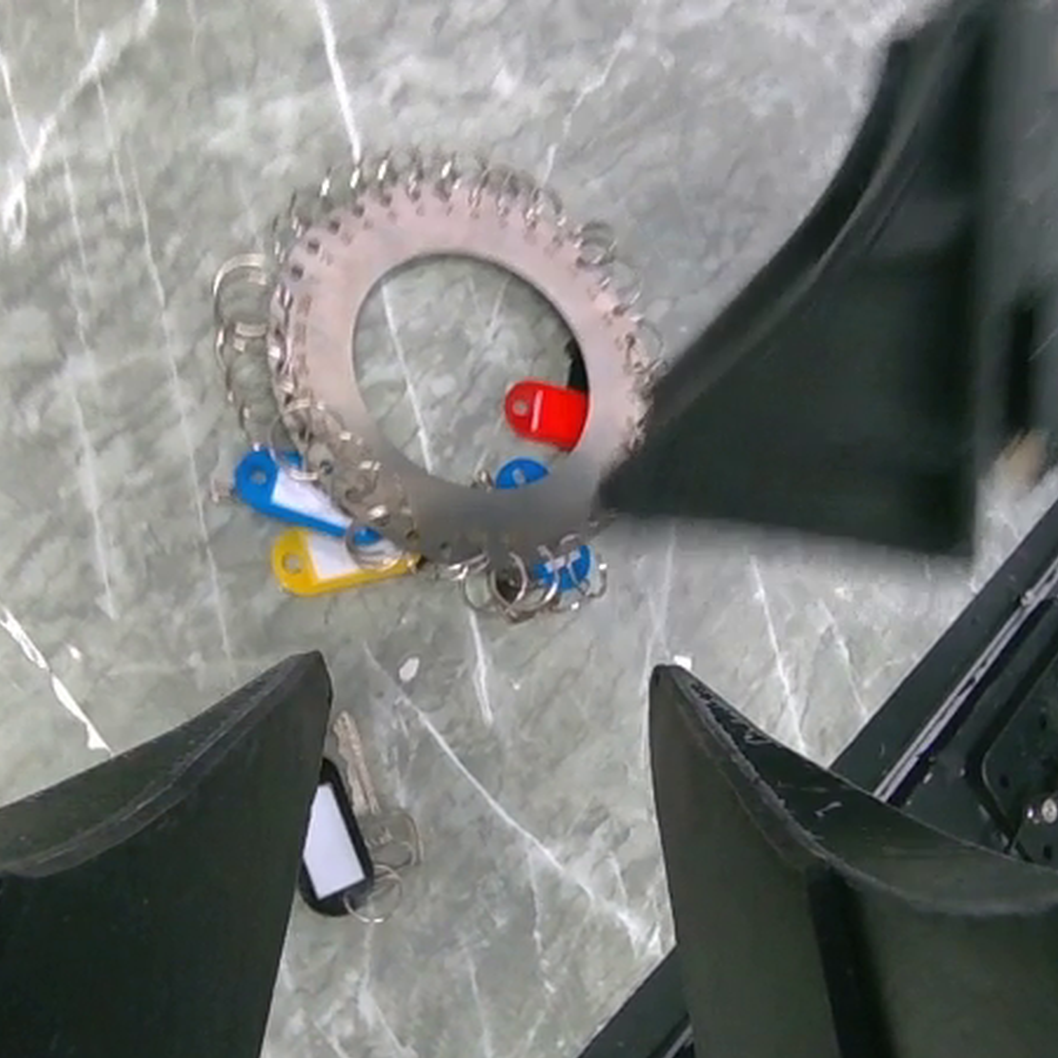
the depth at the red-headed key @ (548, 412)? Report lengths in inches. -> ~13.0 in
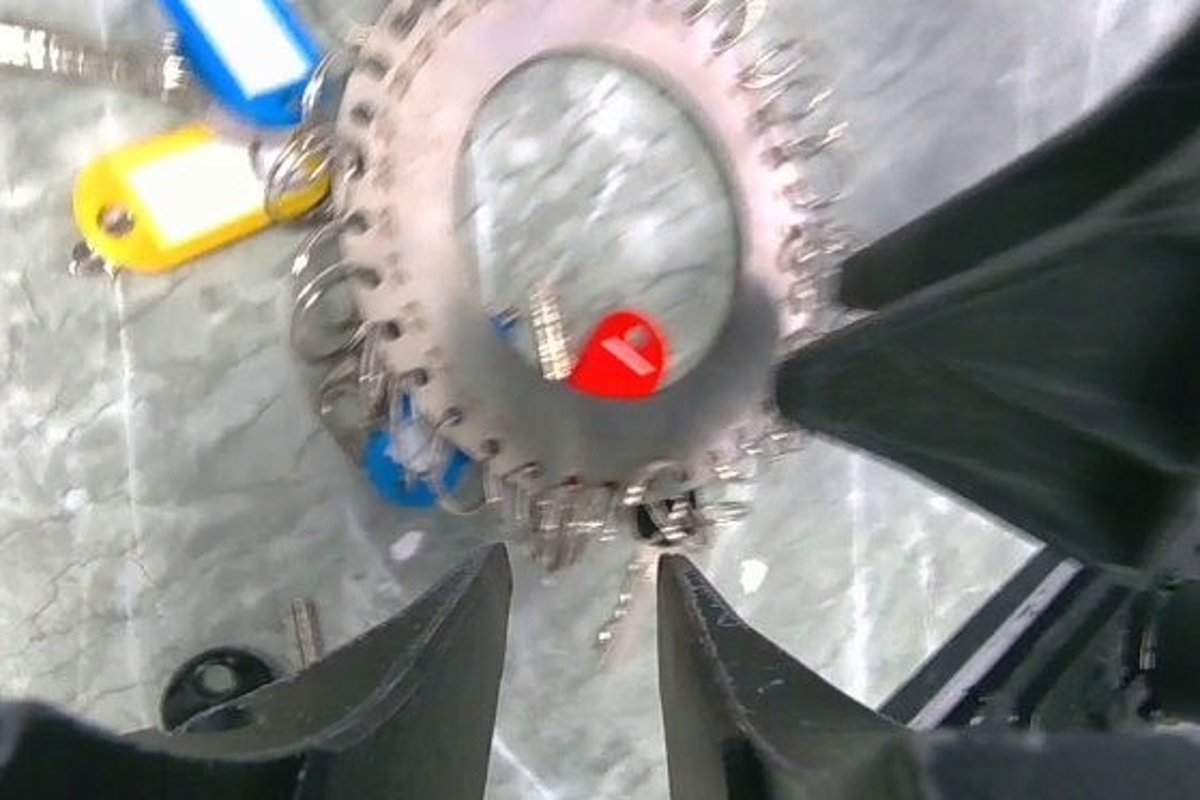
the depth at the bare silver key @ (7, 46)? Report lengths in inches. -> ~5.8 in
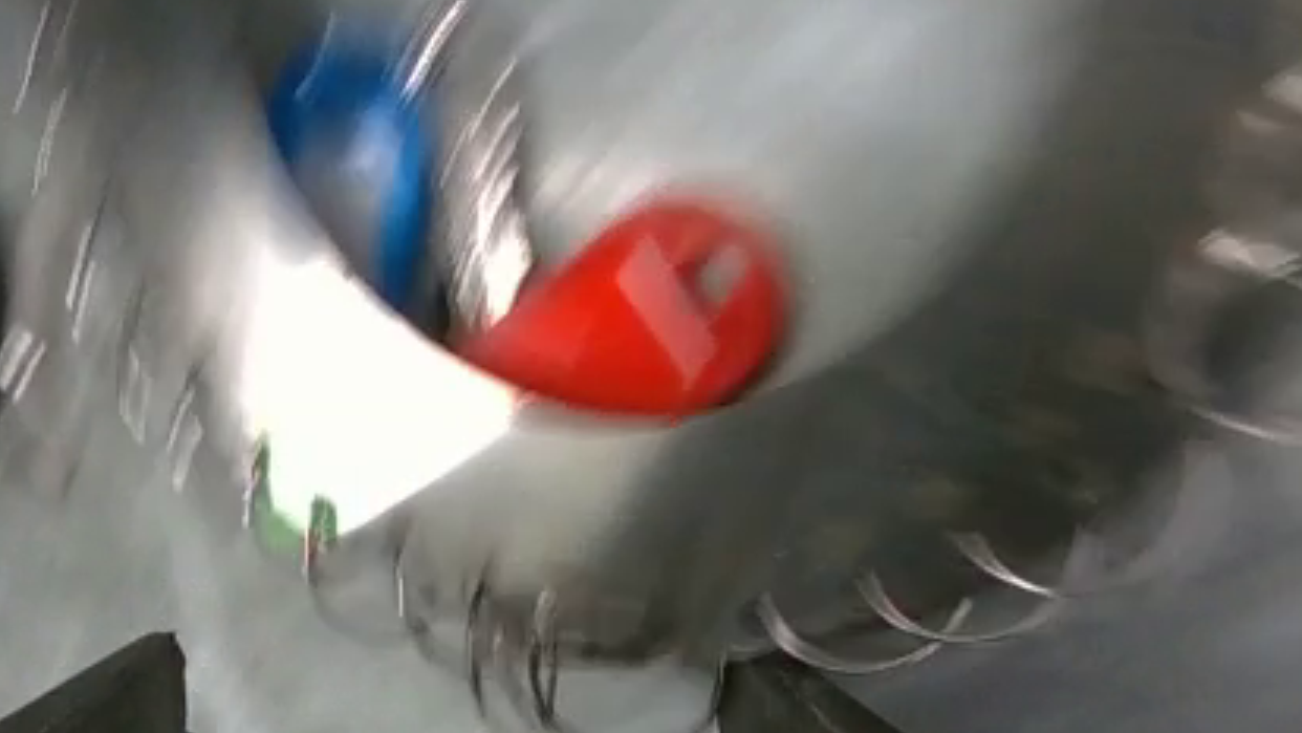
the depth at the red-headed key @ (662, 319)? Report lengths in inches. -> ~5.2 in
